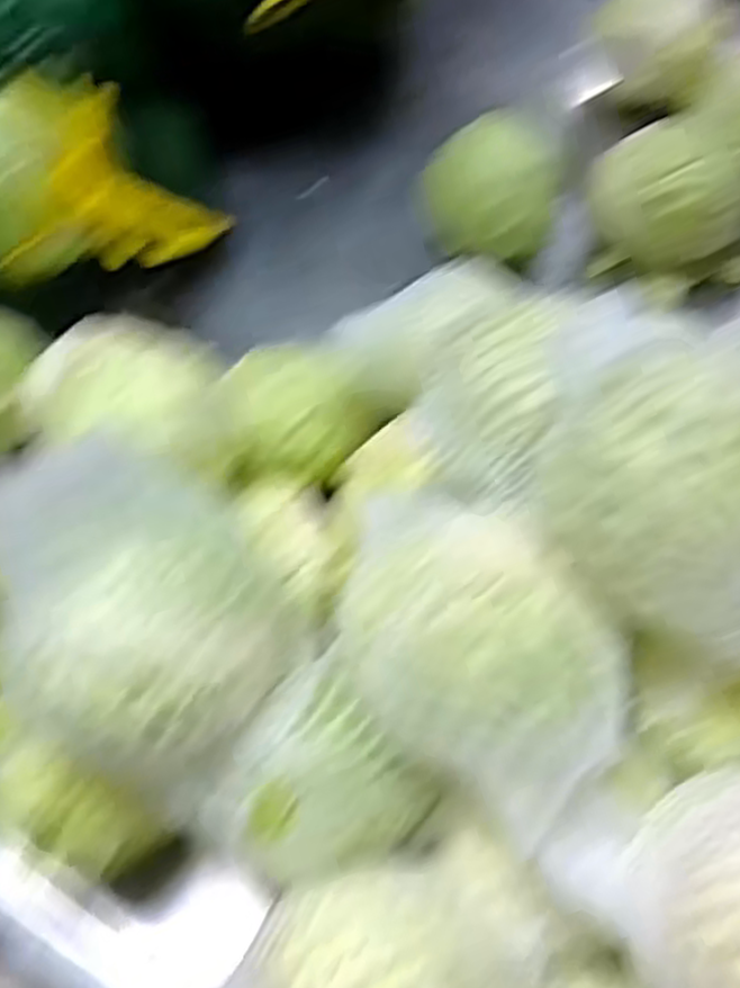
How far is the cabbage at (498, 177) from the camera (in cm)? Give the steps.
Opposite edges: (501, 108), (501, 262)
True size: about 12.7 cm
Size in pixels = 262 - 108 = 154 px
Focal length: about 830 px
Distance = focal length * true size / size in pixels = 830 * 12.7 / 154 = 68.4 cm
